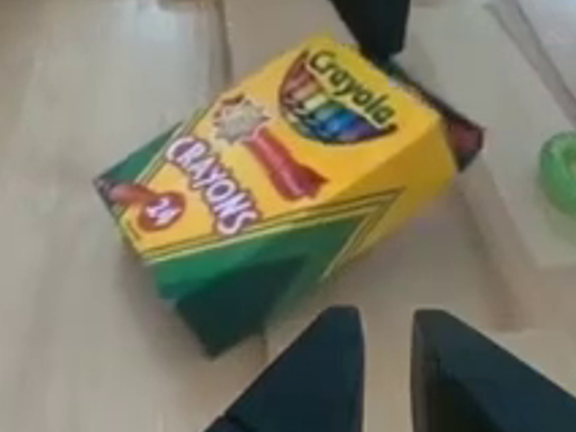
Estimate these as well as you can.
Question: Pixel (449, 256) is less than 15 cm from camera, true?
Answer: no

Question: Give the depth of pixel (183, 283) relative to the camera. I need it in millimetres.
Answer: 254 mm

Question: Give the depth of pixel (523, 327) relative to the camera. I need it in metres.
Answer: 0.272 m

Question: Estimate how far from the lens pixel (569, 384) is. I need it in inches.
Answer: 10.0 in

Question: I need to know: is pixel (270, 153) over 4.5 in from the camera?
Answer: yes

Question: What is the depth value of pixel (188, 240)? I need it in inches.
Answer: 10.4 in

